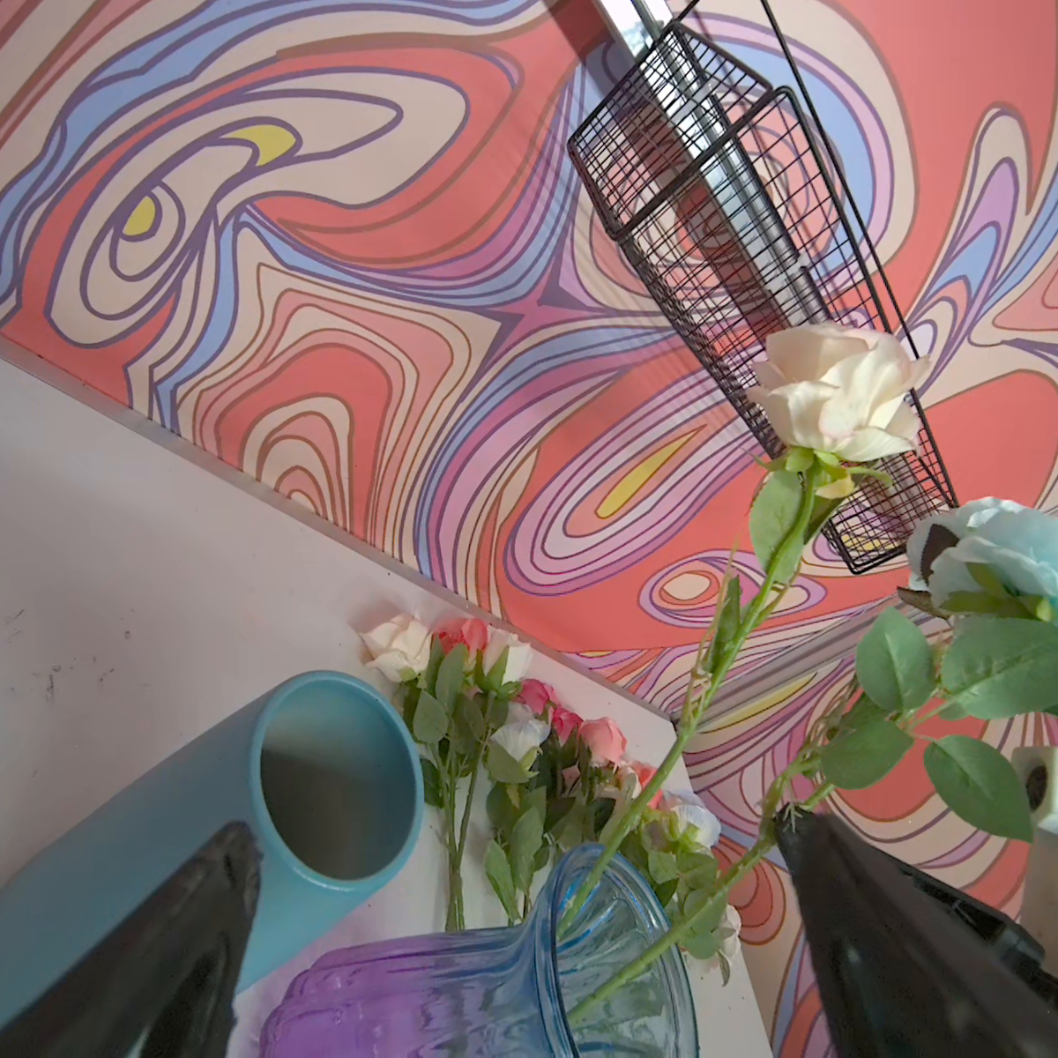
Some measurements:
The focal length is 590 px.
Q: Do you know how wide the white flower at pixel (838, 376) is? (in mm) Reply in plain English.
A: The width across the white flower at pixel (838, 376) works out to 66 mm.
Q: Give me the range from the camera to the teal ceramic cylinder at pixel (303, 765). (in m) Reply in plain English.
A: The z-distance from the camera to the teal ceramic cylinder at pixel (303, 765) is 0.242 m.
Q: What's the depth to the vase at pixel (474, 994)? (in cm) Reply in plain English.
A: The camera sees the vase at pixel (474, 994) at a depth of 26.0 cm.
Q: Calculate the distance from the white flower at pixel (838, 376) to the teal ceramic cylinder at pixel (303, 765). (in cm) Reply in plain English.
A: The 3D distance between the white flower at pixel (838, 376) and the teal ceramic cylinder at pixel (303, 765) comes to 26.7 cm.
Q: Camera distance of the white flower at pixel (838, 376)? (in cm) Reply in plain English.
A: The distance from the camera to the white flower at pixel (838, 376) is 24.5 cm.
